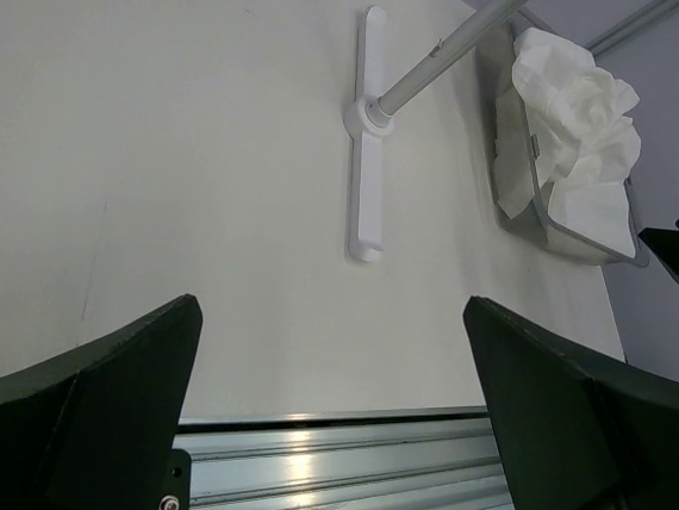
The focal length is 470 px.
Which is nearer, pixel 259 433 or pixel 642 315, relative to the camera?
pixel 259 433

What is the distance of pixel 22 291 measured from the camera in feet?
1.01

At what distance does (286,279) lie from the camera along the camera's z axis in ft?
1.42

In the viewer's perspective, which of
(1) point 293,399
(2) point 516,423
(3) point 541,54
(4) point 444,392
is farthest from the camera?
(3) point 541,54

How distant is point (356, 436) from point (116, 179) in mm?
303

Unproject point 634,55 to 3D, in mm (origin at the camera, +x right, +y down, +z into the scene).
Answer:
(601, -407, 929)

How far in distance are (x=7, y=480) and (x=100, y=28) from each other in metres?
0.44

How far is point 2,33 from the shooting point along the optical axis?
1.149 ft

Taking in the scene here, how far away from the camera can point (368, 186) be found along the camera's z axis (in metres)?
0.51

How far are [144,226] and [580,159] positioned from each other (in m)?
0.62

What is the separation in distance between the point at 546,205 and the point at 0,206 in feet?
2.12

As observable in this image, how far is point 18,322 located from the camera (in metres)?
0.30

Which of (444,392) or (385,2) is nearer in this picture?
(444,392)

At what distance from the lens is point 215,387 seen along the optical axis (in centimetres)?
36.4

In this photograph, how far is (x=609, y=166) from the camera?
723 mm

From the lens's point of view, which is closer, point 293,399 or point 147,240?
point 147,240

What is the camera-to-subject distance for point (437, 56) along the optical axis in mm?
455

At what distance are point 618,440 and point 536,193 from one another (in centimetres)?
59.9

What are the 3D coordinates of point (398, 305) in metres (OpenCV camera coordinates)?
(0.064, 0.055, 0.506)

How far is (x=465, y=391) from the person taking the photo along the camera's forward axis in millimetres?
526

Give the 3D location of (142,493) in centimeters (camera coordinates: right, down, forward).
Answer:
(-4.6, 5.5, 10.7)

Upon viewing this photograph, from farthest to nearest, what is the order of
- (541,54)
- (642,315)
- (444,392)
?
(642,315)
(541,54)
(444,392)

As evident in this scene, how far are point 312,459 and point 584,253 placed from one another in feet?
1.80
